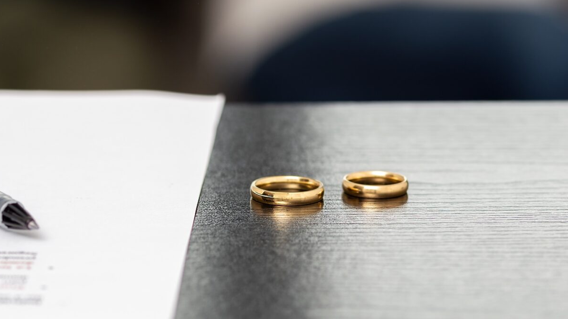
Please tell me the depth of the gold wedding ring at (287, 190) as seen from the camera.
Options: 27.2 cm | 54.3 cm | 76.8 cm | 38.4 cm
38.4 cm
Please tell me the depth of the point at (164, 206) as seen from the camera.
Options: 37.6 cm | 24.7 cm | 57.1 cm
37.6 cm
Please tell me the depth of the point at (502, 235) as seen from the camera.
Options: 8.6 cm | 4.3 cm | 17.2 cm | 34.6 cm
34.6 cm
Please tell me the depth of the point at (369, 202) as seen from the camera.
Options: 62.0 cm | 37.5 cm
37.5 cm
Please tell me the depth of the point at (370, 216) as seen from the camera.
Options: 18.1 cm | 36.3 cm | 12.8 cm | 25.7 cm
36.3 cm
